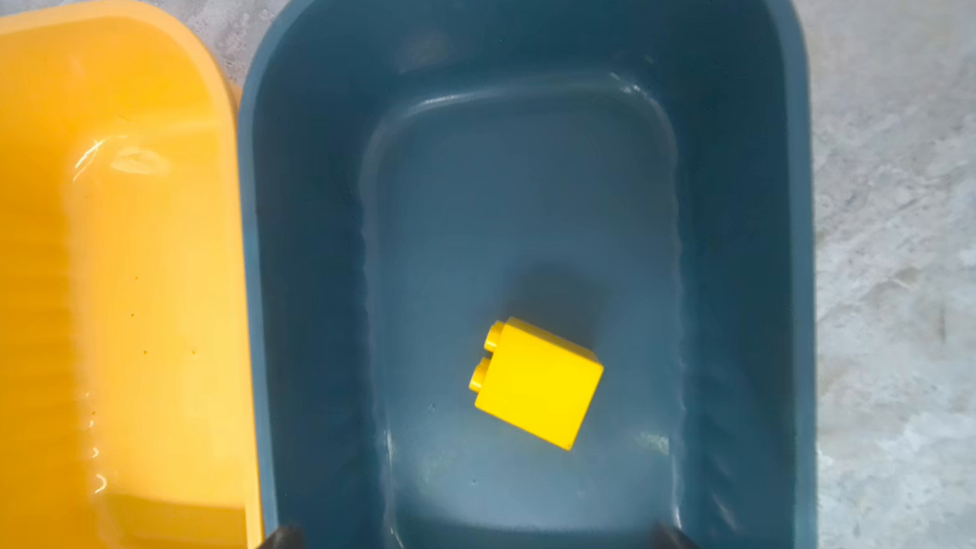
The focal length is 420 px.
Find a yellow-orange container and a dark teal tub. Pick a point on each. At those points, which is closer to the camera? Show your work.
Yellow-orange container: at (85, 516), depth ~ 22.5 cm
Dark teal tub: at (527, 112), depth ~ 18.0 cm
Comparison: 18.0 < 22.5
Answer: dark teal tub
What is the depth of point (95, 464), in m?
0.229
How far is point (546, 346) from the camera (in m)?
0.152
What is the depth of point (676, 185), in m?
0.167
